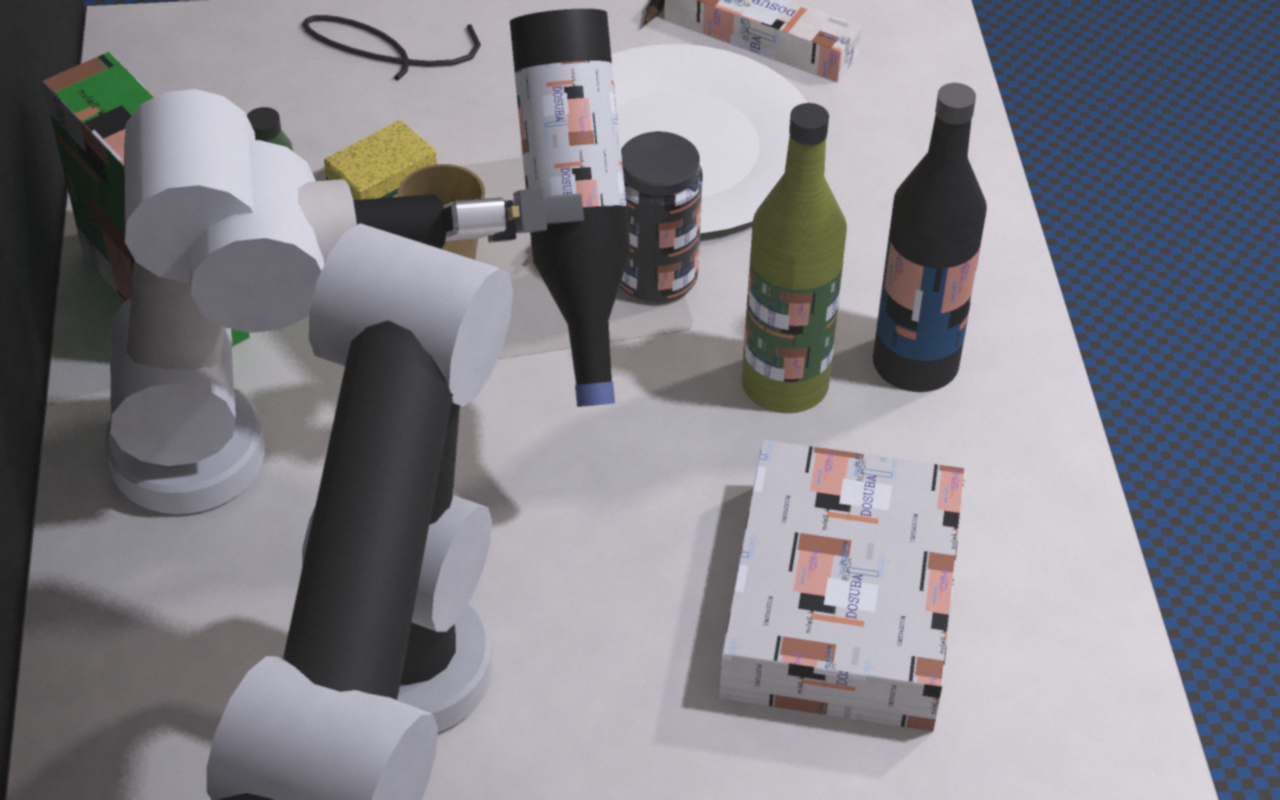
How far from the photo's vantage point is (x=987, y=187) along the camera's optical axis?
2138 mm

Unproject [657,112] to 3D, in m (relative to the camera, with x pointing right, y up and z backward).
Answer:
(0.017, 0.277, -2.195)

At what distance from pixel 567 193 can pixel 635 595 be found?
32.8cm

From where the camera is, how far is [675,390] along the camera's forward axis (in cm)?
196.1

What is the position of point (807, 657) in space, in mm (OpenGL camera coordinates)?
(125, -192, -1703)

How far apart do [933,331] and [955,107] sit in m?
0.226

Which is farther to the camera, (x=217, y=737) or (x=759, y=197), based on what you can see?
(x=759, y=197)

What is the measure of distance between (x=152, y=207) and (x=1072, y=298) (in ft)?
5.690

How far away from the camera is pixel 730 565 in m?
1.835

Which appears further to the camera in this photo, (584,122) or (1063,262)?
(1063,262)

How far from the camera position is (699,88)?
221.8 centimetres

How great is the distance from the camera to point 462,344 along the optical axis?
1485 mm

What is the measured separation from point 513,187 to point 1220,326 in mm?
1292

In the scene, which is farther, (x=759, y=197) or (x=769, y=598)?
(x=759, y=197)

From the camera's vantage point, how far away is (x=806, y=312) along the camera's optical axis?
1.854 meters

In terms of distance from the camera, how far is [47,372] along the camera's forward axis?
198.4 cm

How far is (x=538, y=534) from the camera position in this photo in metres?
1.854
